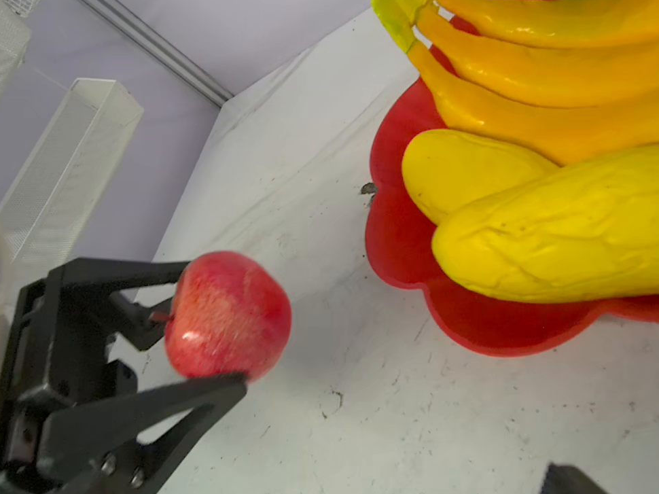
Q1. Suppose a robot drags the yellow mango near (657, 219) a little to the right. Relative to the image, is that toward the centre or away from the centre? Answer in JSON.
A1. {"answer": "away from the centre"}

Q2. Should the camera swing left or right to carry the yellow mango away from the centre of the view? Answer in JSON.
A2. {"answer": "left"}

